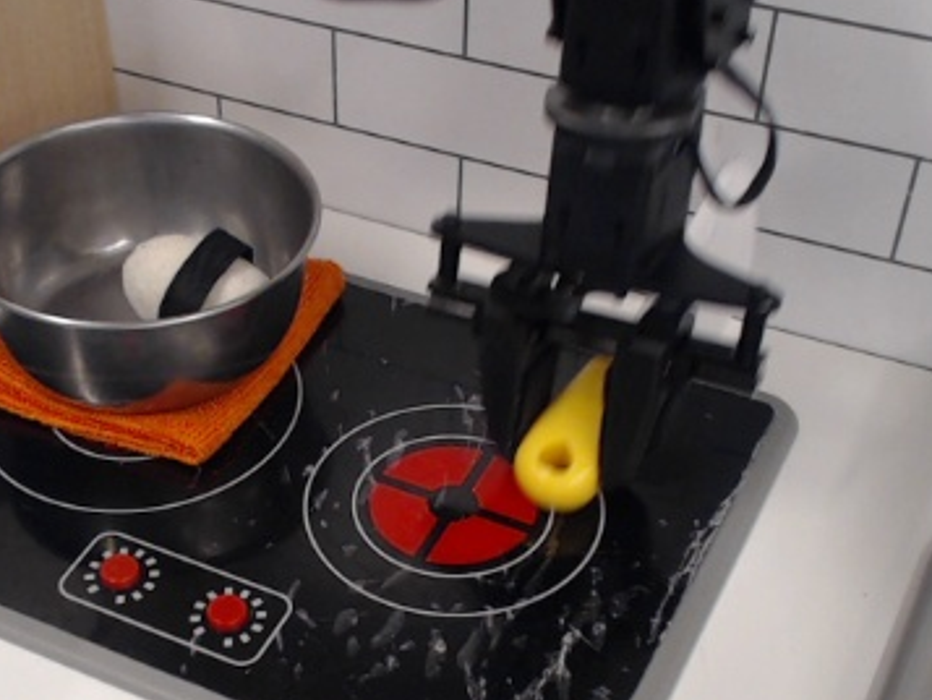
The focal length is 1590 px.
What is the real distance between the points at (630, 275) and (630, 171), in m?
0.030
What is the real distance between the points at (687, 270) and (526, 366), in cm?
5.5
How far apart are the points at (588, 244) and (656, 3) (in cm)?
6.8
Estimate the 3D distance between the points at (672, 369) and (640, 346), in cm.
1.2
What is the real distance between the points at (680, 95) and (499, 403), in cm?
10.3
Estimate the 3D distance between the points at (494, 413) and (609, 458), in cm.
3.7
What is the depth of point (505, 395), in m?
0.470
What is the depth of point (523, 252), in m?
0.448
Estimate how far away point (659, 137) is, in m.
0.409
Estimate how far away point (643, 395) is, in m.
0.446
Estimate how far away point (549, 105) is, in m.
0.418
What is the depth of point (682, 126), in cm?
41.3
